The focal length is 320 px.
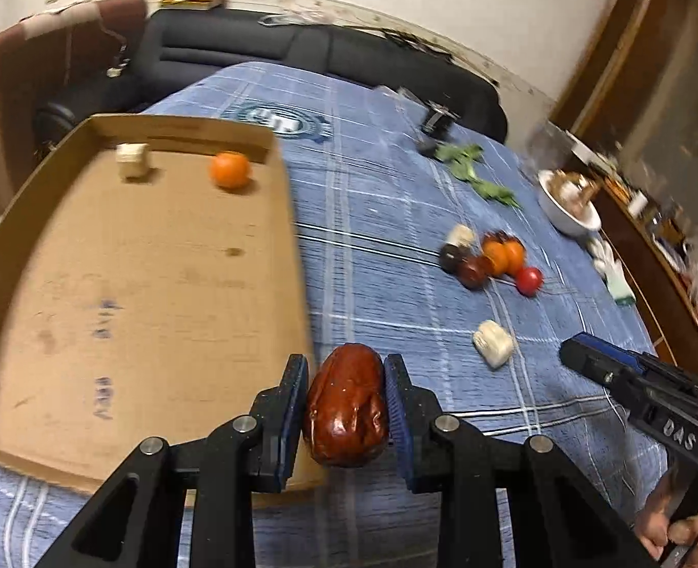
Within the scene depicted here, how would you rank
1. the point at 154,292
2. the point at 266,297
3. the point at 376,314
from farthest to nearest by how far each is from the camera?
the point at 376,314
the point at 266,297
the point at 154,292

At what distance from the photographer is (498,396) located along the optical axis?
0.678 ft

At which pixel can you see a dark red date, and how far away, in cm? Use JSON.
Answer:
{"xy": [346, 411], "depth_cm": 9.6}

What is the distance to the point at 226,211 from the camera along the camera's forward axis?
23.4cm

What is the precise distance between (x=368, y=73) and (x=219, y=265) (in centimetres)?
127.4

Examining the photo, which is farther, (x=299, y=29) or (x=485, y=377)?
(x=299, y=29)

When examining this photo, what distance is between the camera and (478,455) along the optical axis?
64 millimetres

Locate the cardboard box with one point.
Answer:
(65, 294)

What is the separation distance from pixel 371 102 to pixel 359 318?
0.531 m

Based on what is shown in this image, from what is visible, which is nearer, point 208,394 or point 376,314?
point 208,394

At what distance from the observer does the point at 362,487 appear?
140 millimetres

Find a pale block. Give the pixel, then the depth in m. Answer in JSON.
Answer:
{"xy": [132, 159], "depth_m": 0.198}

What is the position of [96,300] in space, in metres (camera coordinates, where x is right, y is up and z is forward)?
(-0.151, -0.011, 0.144)

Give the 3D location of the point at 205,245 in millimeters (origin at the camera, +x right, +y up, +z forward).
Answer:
(-101, 27, 204)

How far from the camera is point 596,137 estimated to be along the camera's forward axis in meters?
0.916

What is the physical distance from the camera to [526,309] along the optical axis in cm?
28.7

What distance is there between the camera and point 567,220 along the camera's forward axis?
431 mm

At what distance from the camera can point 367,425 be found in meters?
0.095

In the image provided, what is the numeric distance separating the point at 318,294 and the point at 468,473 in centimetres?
16.9

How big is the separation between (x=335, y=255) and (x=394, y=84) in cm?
123.4
